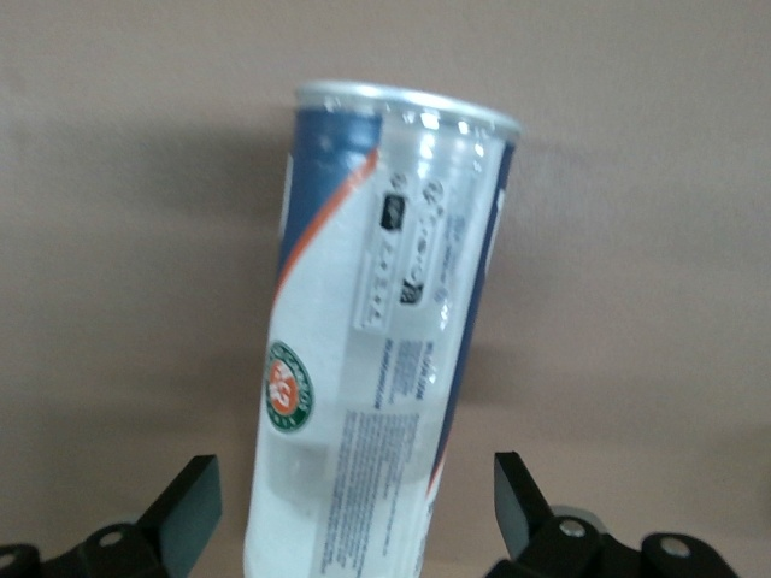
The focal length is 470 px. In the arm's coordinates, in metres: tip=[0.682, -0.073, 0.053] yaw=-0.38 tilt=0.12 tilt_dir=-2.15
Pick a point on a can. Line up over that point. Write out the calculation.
Can: at (398, 171)
Where the gripper would land: (357, 460)
Gap right in the picture ≈ 0.015 m
Gap up in the picture ≈ 0.098 m
Picture right, in the arm's axes = (cos(yaw), sin(yaw)) = (cos(-0.38), sin(-0.38)) = (0.929, -0.371)
Picture up, in the arm's axes = (-sin(yaw), cos(yaw)) = (0.371, 0.929)
Move = gap right × picture right + gap up × picture up = 0.015 × (0.929, -0.371) + 0.098 × (0.371, 0.929) = (0.050, 0.085) m
New position = tip + move = (0.682, -0.073) + (0.050, 0.085) = (0.732, 0.012) m
Length of the move = √(0.050² + 0.085²) = 0.099 m
Lined up before moving (within 0.02 m)? 0.099 ≥ 0.02, so no
